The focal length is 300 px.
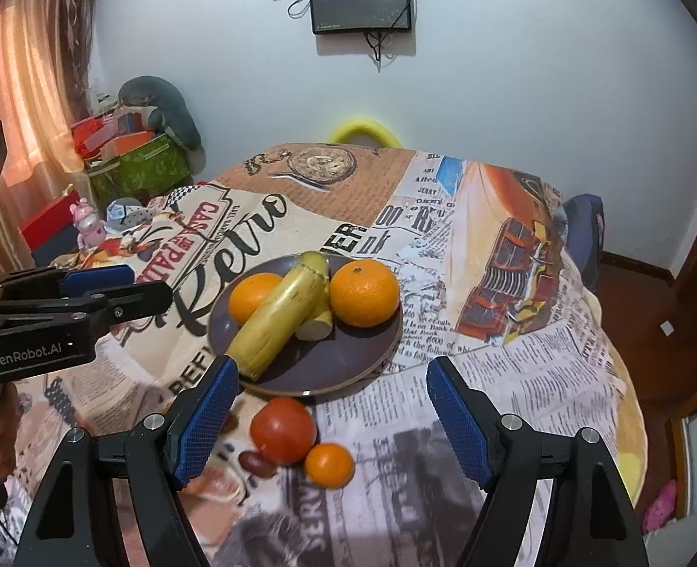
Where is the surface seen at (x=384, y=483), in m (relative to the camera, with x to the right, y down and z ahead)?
(0.029, 0.146, 0.183)

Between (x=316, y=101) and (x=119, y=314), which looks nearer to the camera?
(x=119, y=314)

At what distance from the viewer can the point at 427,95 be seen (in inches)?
40.88

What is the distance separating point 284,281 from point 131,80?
5.757 ft

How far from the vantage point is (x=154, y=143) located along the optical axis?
117.1cm

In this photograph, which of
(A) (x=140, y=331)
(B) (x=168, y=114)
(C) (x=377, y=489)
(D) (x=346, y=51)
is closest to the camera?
(C) (x=377, y=489)

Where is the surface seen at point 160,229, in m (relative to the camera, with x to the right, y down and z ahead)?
(-0.298, -0.087, 0.406)

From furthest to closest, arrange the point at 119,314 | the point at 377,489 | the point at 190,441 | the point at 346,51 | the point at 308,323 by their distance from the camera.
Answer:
the point at 346,51 → the point at 308,323 → the point at 377,489 → the point at 119,314 → the point at 190,441

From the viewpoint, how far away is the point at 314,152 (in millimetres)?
575

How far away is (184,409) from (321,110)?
1369 millimetres

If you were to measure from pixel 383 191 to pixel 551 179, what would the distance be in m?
1.11

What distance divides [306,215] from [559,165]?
126.7 cm

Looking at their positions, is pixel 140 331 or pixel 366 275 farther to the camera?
pixel 140 331

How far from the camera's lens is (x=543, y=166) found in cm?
107.4

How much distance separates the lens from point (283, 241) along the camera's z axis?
41.5cm

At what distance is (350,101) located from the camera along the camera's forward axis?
1.13 m

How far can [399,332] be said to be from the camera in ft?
0.88

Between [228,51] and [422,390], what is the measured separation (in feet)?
5.10

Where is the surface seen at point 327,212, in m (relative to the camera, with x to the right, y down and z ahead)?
(-0.033, -0.111, 0.464)

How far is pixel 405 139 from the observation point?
46.96 inches

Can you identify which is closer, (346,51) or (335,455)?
(335,455)

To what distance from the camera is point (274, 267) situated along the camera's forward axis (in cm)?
35.1

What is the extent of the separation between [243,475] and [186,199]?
448 millimetres
